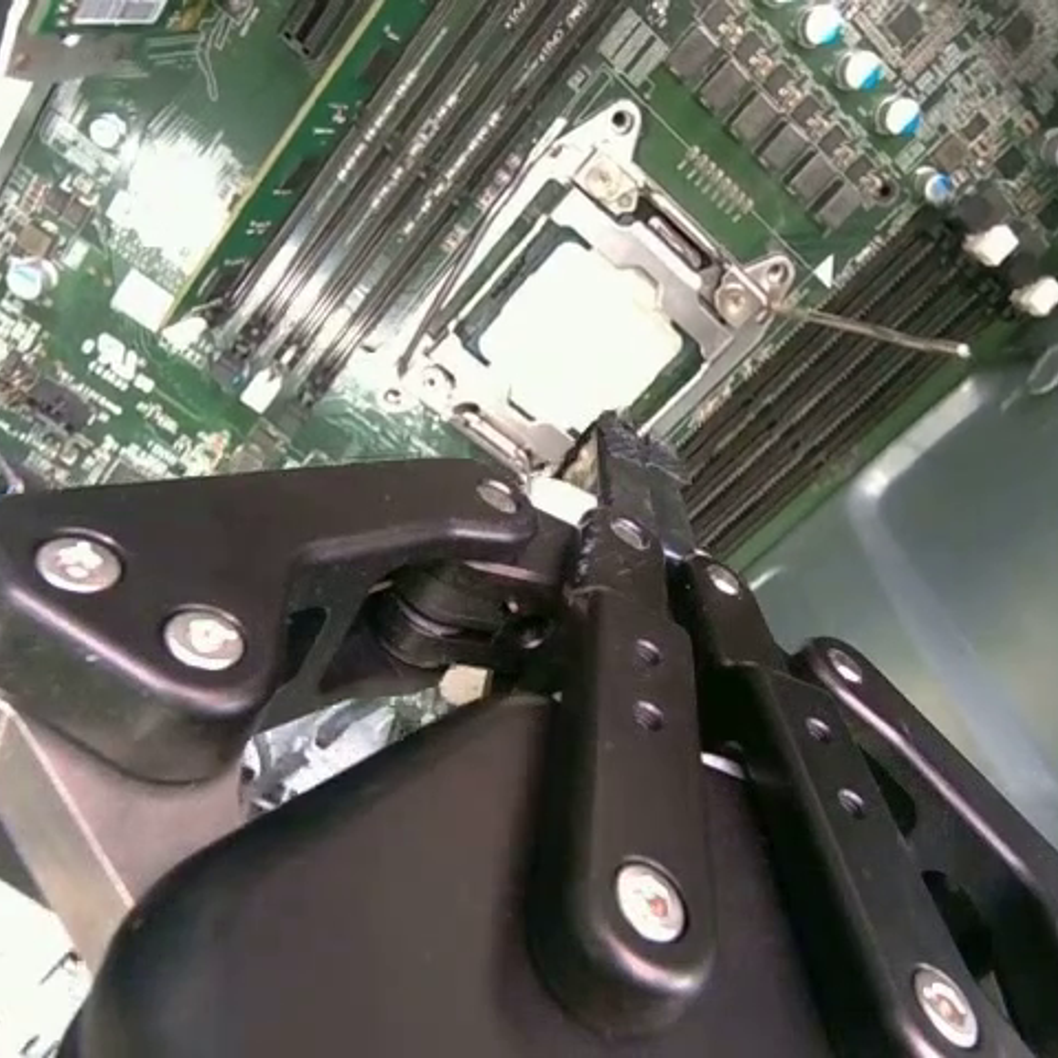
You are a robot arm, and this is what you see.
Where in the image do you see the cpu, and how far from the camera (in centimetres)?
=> [567, 340], 23.0 cm
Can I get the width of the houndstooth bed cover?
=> I can't see the houndstooth bed cover here.
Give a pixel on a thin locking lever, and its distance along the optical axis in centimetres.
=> [882, 331], 23.4 cm
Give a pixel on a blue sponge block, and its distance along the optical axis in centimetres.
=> I can't find the blue sponge block in this picture.
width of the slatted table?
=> This photo doesn't show any slatted table.
